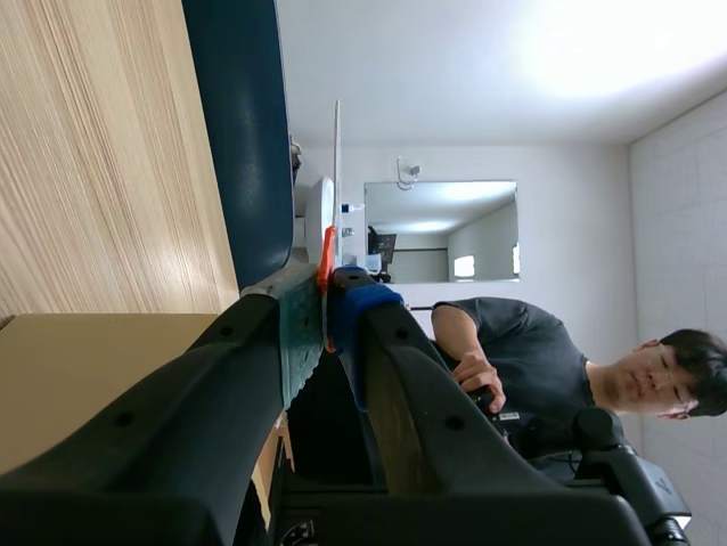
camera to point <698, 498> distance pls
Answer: 2.19 m.
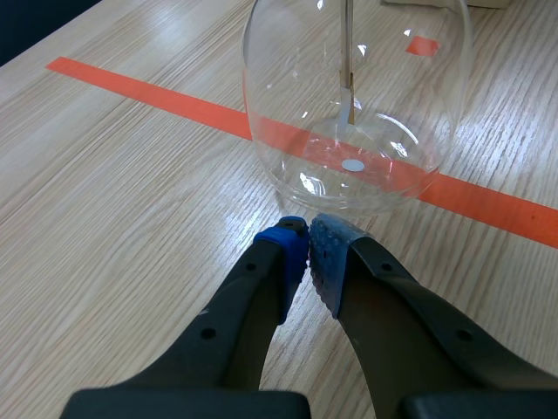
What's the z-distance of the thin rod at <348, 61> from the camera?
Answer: 0.14 m.
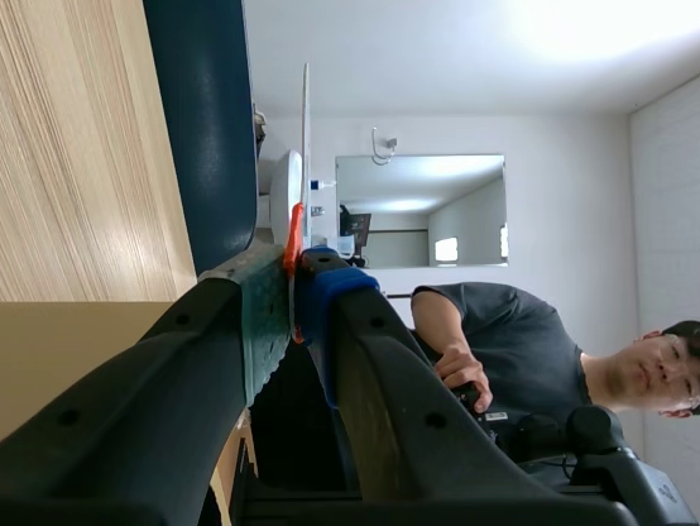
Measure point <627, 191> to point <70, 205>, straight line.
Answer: 2.92 m.
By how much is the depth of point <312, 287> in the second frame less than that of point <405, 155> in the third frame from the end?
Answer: 2.54 m.
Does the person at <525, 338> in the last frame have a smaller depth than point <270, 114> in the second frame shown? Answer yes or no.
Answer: No.
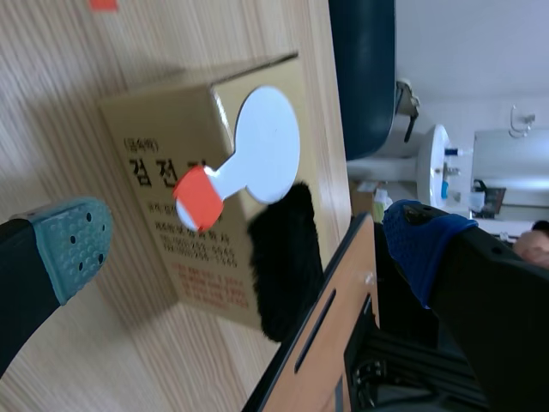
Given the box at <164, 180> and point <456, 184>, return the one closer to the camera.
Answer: The box at <164, 180>.
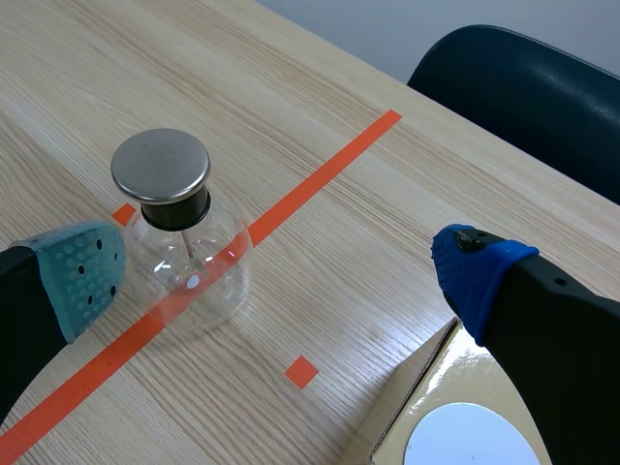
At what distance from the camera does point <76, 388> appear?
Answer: 0.27 m.
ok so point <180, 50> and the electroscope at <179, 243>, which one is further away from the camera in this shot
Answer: Point <180, 50>.
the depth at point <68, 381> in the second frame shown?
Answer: 0.15 m.
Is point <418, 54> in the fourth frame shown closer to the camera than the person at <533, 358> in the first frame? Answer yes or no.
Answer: No.
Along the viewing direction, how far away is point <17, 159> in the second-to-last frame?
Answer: 0.18 m.
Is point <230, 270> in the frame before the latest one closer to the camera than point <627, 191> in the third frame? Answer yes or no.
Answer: Yes.
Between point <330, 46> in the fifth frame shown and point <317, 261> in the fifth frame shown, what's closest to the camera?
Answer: Point <317, 261> in the fifth frame shown.
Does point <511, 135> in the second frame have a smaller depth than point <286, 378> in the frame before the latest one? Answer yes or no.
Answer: Yes.
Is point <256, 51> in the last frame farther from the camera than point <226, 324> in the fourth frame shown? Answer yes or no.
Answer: Yes.
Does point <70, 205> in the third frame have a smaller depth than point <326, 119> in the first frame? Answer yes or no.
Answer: Yes.
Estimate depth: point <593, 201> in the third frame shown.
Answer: 2.68 m.
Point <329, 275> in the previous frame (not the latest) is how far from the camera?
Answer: 0.61 m.
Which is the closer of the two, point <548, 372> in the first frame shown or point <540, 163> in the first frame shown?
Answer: Point <548, 372> in the first frame shown.
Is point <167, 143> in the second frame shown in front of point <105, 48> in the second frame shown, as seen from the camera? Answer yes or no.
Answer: Yes.
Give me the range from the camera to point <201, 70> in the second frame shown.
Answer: 0.27 m.
